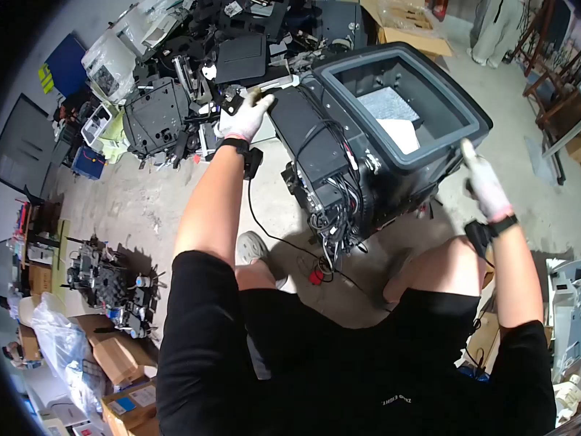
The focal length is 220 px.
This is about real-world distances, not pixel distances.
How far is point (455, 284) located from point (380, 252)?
21.31 inches

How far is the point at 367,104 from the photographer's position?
61.6cm

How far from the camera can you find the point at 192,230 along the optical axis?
29.9cm

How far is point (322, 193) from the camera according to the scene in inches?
17.33

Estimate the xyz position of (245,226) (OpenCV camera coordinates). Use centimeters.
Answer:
(-21.7, 3.9, 107.0)

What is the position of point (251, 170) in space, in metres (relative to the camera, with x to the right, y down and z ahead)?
(-0.083, -0.101, 0.462)

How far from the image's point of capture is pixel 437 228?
0.849 m

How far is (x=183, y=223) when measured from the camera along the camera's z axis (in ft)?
1.026

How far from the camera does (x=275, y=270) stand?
99.4cm

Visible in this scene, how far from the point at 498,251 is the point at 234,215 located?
0.454 m

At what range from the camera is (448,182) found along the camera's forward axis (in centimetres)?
85.8

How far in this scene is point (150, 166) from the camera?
4.564ft

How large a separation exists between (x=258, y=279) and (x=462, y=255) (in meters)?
0.476

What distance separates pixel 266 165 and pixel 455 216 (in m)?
0.960

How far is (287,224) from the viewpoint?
3.281 ft

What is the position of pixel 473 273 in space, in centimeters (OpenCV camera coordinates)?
(40.2, 11.9, 35.8)

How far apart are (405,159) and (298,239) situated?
2.141 feet
